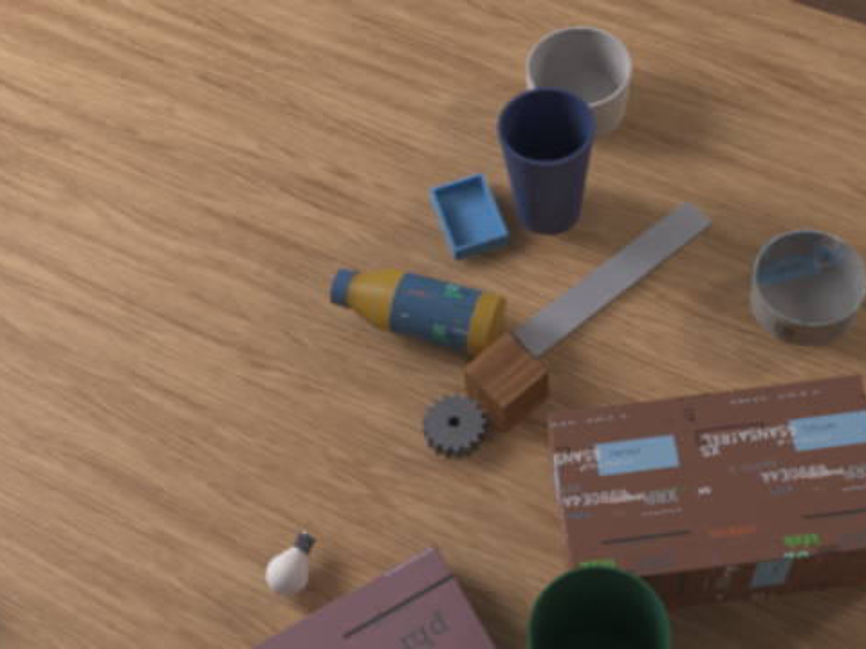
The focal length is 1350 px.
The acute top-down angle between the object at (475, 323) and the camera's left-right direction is 20°.
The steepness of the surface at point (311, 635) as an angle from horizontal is 0°.
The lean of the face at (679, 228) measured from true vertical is 90°.
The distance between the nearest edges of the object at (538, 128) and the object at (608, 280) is 4.4cm.
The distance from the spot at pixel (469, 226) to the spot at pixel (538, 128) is 10.0cm.
